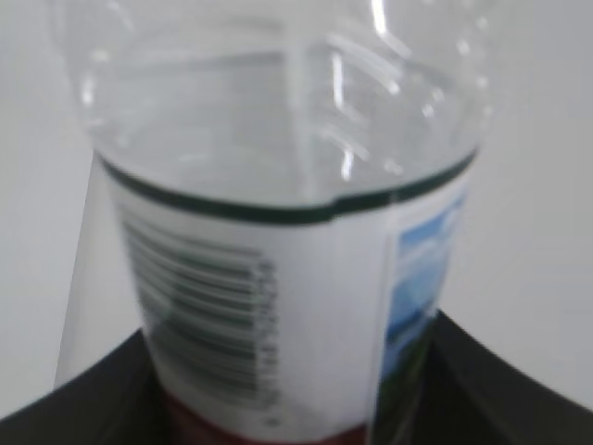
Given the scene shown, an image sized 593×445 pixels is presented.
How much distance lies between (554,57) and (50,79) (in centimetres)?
40.5

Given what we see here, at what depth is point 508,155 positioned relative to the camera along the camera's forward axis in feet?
1.073

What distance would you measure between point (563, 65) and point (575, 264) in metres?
0.139

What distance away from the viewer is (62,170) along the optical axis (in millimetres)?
385

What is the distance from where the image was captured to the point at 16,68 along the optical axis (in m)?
0.388

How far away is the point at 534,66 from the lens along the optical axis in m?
0.330

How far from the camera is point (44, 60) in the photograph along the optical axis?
0.404 meters

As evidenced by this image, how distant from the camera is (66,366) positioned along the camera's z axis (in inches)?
15.26

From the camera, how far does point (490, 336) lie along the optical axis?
0.324 metres

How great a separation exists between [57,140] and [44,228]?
2.98 inches

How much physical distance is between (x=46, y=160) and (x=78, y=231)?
0.210 feet

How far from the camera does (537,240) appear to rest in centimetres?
31.8

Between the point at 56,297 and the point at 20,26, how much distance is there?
0.777 feet

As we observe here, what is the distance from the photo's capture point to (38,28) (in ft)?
1.344

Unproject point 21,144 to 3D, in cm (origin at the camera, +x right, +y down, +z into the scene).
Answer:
(-23.4, -5.2, 38.7)

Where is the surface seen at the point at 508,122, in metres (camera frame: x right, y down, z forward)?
(0.151, -0.060, 0.330)

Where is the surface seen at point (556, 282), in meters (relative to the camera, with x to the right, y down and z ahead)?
(0.177, 0.052, 0.314)

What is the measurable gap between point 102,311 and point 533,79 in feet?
1.273
